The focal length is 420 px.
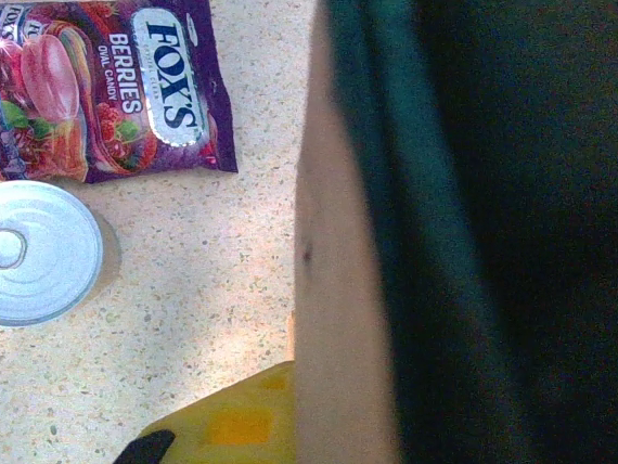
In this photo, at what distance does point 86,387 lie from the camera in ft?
0.88

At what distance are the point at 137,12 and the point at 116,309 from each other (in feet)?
0.64

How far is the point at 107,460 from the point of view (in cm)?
26.6

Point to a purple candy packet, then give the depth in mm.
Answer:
[97, 82], 261 mm

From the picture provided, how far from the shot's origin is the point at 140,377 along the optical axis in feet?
0.91

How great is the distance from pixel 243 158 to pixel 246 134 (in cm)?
1.9

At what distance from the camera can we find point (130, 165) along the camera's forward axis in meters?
0.27

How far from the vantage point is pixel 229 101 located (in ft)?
1.03

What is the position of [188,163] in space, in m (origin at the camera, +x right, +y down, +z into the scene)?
(-0.081, -0.046, 0.282)

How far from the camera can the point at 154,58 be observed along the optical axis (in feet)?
0.89

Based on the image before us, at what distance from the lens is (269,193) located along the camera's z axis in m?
0.31

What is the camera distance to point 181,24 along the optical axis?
29.0 cm

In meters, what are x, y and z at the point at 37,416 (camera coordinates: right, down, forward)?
(-0.168, 0.114, 0.259)

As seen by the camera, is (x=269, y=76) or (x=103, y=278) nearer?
(x=103, y=278)

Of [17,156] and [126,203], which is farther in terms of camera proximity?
[126,203]

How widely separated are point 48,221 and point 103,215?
0.06 metres

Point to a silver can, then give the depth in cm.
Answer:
(26, 250), 21.6 cm

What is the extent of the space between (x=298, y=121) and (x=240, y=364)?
184mm
